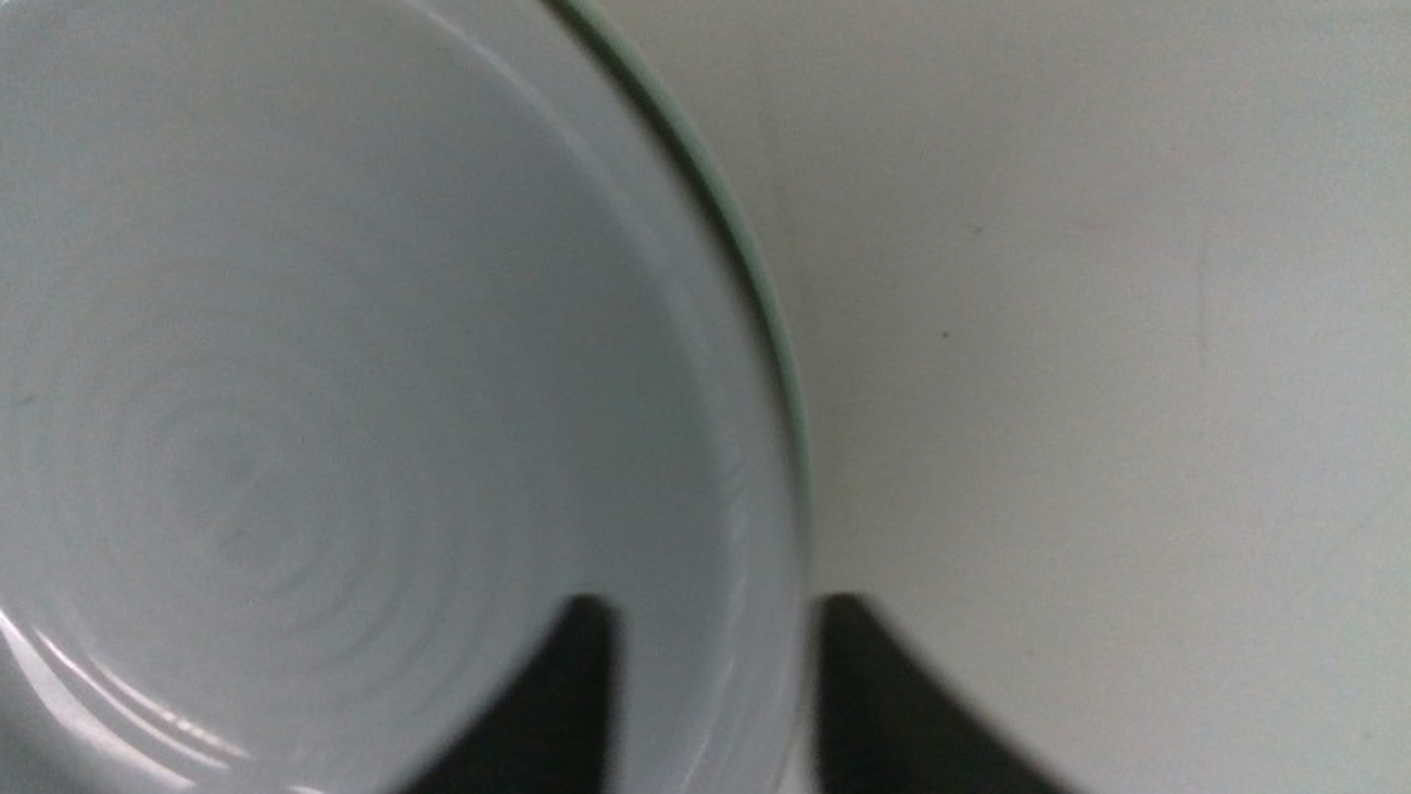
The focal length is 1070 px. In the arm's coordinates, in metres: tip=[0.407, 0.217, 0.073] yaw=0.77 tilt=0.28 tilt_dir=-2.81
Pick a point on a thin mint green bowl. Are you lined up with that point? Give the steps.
Thin mint green bowl: pixel (718, 215)
Going straight down, the gripper lands at: (785, 511)
Gap right in the image ≈ -0.011 m
Gap up in the image ≈ 0.047 m
Image right, in the arm's axes = (cos(yaw), sin(yaw)) = (cos(0.77), sin(0.77)) = (0.718, 0.696)
Image up, in the arm's axes = (-sin(yaw), cos(yaw)) = (-0.696, 0.718)
Move = gap right · image right + gap up · image up = -0.011 · (0.718, 0.696) + 0.047 · (-0.696, 0.718) = (-0.041, 0.026) m
New position = tip + move = (0.407, 0.217) + (-0.041, 0.026) = (0.366, 0.243) m
Length of the move = √((-0.041)² + 0.026²) = 0.049 m
Lined up (within 0.02 m)? 0.049 ≥ 0.02, so no
